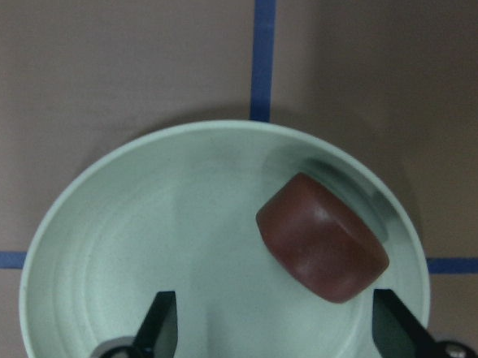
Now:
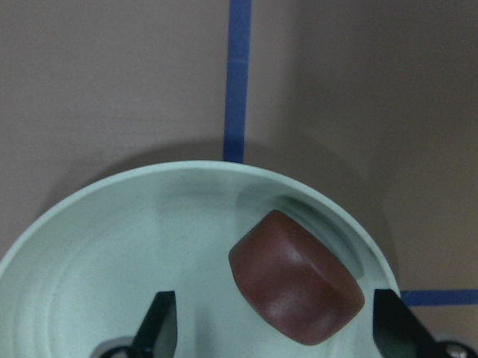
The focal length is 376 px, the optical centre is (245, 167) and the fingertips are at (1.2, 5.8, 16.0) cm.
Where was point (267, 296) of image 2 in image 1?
[294, 253]
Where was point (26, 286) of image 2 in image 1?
[65, 247]
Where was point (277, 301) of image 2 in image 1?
[304, 258]
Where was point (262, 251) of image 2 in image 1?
[289, 209]
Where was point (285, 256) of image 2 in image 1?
[312, 213]
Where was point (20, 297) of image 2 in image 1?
[59, 258]
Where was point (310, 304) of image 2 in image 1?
[336, 261]
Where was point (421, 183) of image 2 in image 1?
[446, 150]
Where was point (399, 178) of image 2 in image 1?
[424, 144]
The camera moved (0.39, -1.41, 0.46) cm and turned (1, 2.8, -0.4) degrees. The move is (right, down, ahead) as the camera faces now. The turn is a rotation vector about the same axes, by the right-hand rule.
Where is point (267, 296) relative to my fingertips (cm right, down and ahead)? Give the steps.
Match in image 1: (294, 253)
Lens distortion: small
With the camera's turn undone = (294, 253) rotated by (-1, -2.8, 0.4) degrees = (275, 260)
Disparity in y = 260 − 296 = -36 px
Pixels from centre = 260 − 167 = 93 px
Depth = (focal length × move down − pixels from centre × move ahead) ÷ disparity = (376 × (-1.41) − 93 × 0.46) ÷ (-36) = (-530.16 − 42.78) ÷ (-36) = -572.94 ÷ (-36) = 15.9 cm
Right of the camera = (x − centre x) × depth ÷ focal length = (267 − 245) × 15.9 ÷ 376 = 0.9 cm
Down from the camera = (y − centre y) × depth ÷ focal length = (296 − 167) × 15.9 ÷ 376 = 5.5 cm
From the fingertips = (right, down, depth) − fingertips = (0.9, 5.5, 15.9) − (1.2, 5.8, 16.0) = (-0.3, -0.3, -0.1) cm
Between the fingers? yes
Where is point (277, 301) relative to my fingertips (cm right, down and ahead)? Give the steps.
Match in image 1: (304, 258)
Lens distortion: small
With the camera's turn undone = (304, 258) rotated by (-1, -2.8, 0.4) degrees = (285, 265)
Disparity in y = 265 − 301 = -36 px
Pixels from centre = 265 − 167 = 98 px
Depth = (focal length × move down − pixels from centre × move ahead) ÷ disparity = (376 × (-1.41) − 98 × 0.46) ÷ (-36) = (-530.16 − 45.08) ÷ (-36) = -575.24 ÷ (-36) = 16.0 cm
Right of the camera = (x − centre x) × depth ÷ focal length = (277 − 245) × 16.0 ÷ 376 = 1.4 cm
Down from the camera = (y − centre y) × depth ÷ focal length = (301 − 167) × 16.0 ÷ 376 = 5.7 cm
From the fingertips = (right, down, depth) − fingertips = (1.4, 5.7, 16.0) − (1.2, 5.8, 16.0) = (0.2, -0.1, 0.0) cm
Between the fingers? yes
